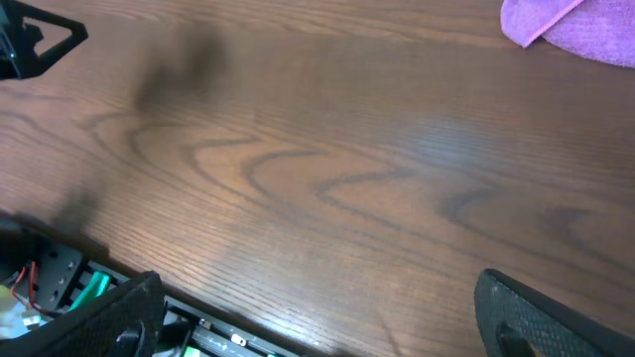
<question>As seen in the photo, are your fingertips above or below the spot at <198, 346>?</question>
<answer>above</answer>
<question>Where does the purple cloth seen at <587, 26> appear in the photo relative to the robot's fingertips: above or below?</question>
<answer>above</answer>
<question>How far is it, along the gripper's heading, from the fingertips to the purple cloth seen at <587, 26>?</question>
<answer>29.7 cm</answer>
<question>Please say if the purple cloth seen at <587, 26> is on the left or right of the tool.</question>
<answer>right</answer>
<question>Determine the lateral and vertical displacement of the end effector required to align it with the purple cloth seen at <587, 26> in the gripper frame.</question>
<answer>right by 28.2 cm; up by 7.6 cm</answer>
